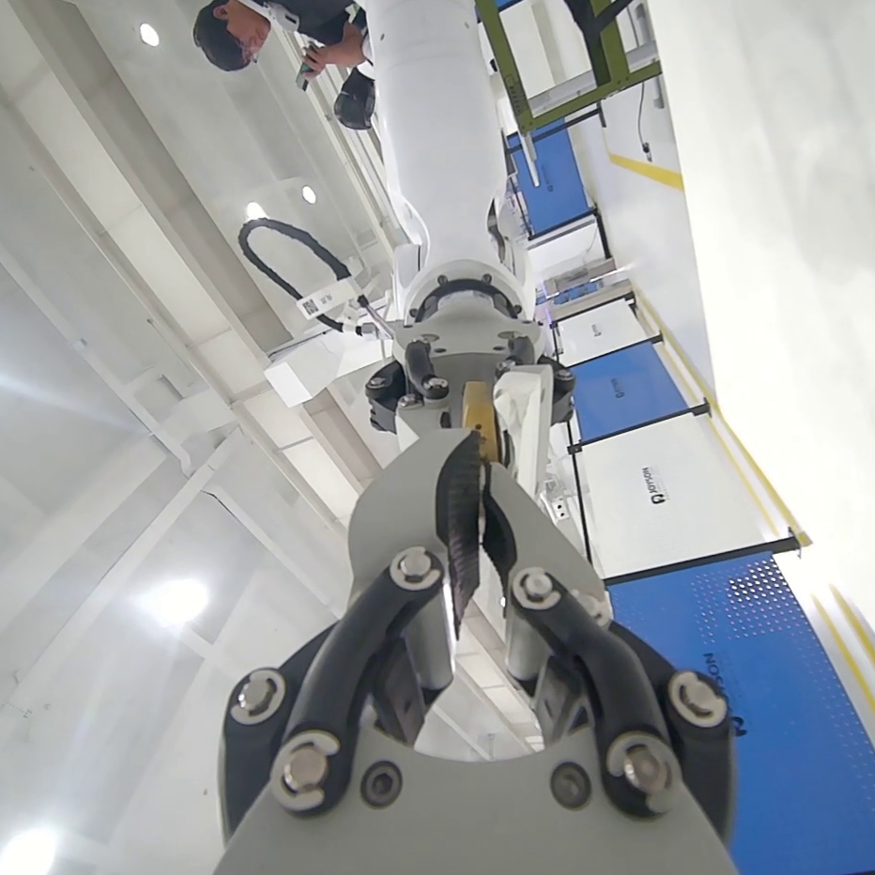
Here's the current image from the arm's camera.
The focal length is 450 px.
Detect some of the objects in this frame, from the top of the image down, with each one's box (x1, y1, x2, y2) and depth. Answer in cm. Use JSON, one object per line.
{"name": "blue partition panel", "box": [509, 130, 591, 237], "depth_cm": 539.1}
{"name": "white partition panel", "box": [529, 213, 606, 281], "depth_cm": 575.0}
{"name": "white partition panel", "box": [558, 300, 648, 367], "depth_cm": 496.5}
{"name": "blue partition panel", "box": [571, 343, 687, 439], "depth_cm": 408.7}
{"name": "white partition panel", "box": [579, 415, 765, 578], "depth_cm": 299.4}

